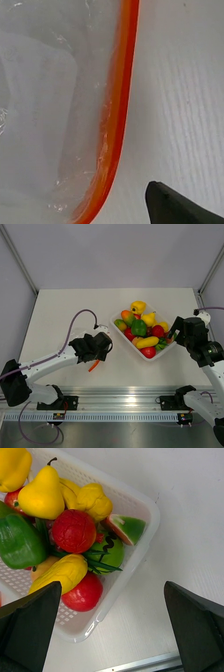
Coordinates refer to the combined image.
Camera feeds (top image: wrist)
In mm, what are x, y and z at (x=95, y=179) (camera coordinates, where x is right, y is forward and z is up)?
(-13, 261, -52)

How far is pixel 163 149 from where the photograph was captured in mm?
256

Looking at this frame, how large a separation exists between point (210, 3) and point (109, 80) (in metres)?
0.08

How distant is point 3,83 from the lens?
0.839ft

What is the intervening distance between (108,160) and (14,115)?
0.259 ft

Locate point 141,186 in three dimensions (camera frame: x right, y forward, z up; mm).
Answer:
(22, 260, -56)

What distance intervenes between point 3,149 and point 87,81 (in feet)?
0.28

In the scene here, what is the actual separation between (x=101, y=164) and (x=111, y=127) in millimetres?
29

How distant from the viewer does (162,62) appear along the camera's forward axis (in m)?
0.25

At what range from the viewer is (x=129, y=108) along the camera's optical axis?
0.25 m

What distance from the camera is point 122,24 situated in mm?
247

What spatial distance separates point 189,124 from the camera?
25.4cm

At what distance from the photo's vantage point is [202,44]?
0.810ft

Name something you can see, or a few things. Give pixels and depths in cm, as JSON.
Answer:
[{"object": "zipper", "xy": [120, 101], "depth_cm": 25.1}]

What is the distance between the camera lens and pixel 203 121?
0.830 ft
